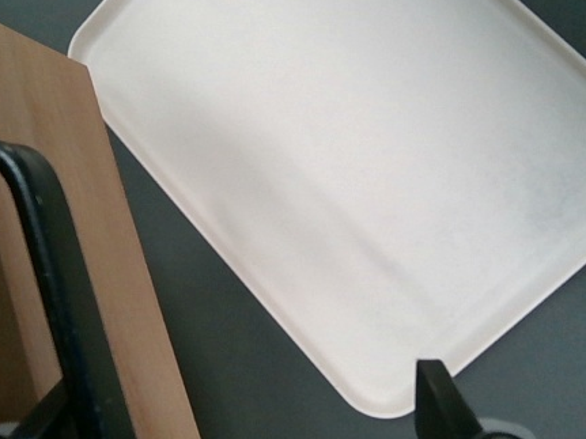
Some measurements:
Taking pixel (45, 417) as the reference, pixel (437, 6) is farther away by 245 millimeters.
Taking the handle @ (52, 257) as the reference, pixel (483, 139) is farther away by 235 millimeters.
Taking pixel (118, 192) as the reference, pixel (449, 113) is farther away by 119 millimeters.
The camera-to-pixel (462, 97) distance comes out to 358 millimeters.
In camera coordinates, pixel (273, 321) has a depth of 395 millimeters.
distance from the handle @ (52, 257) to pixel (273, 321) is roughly 286 millimeters
